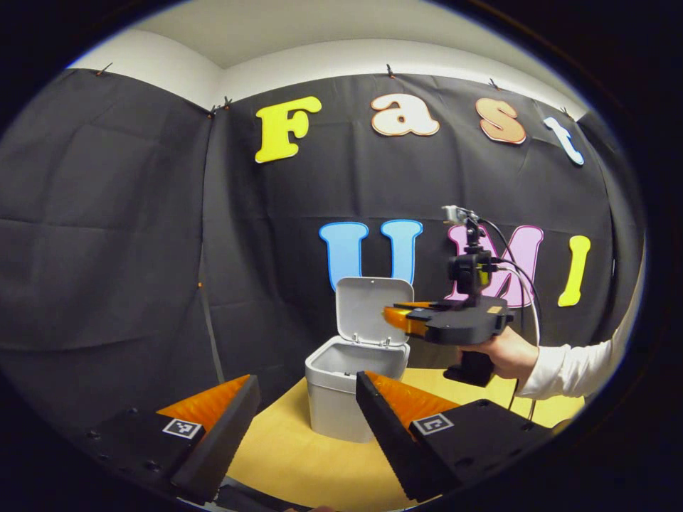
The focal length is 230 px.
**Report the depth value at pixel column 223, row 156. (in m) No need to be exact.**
roughly 0.77 m

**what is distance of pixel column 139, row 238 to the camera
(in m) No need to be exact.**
roughly 0.51 m

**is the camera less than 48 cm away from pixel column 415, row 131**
nope

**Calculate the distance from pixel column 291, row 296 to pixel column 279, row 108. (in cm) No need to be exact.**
roughly 90 cm

